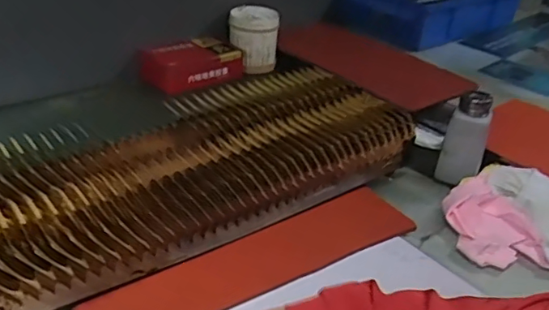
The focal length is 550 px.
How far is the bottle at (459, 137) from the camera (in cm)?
70.9
